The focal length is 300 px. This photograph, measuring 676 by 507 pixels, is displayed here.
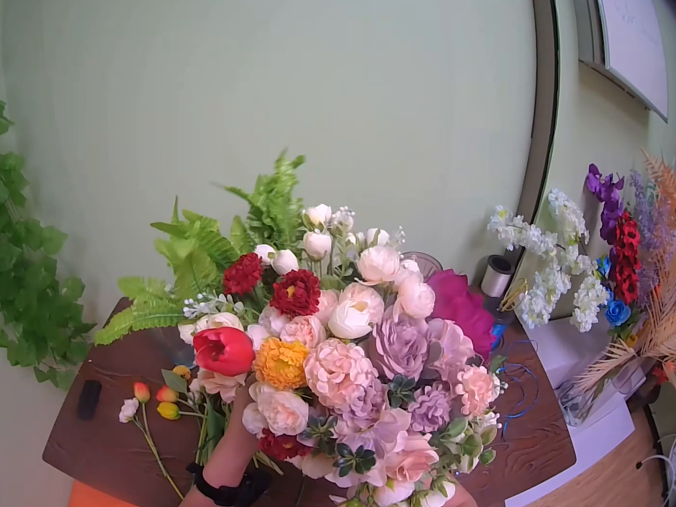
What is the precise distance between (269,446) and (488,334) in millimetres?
199

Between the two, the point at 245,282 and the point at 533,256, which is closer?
the point at 245,282

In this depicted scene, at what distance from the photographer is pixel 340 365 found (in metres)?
0.17

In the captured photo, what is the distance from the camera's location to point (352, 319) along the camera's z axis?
0.18 meters

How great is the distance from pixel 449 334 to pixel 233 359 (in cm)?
15.8

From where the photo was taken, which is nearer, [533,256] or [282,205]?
[282,205]

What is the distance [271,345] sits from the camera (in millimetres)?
192

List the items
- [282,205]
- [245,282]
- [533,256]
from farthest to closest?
[533,256] → [282,205] → [245,282]

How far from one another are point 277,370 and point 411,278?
0.402 feet

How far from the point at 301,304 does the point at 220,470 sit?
25.6 centimetres

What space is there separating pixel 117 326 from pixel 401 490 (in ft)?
0.96

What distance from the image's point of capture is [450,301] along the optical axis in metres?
0.25

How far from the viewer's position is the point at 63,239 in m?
0.46

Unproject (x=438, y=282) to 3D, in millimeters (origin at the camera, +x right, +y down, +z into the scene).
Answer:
(100, 28, 280)

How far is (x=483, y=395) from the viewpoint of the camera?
0.18 meters

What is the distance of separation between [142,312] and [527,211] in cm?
83.1

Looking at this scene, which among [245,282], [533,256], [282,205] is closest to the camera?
[245,282]

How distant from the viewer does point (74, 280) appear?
547 mm

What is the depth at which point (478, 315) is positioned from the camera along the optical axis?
0.23 metres

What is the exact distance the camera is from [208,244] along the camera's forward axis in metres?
0.23

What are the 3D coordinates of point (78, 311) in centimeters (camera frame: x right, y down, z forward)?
(-77.2, 17.8, 62.2)

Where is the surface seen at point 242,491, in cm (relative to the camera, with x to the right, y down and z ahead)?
(-11.3, 32.3, 28.5)
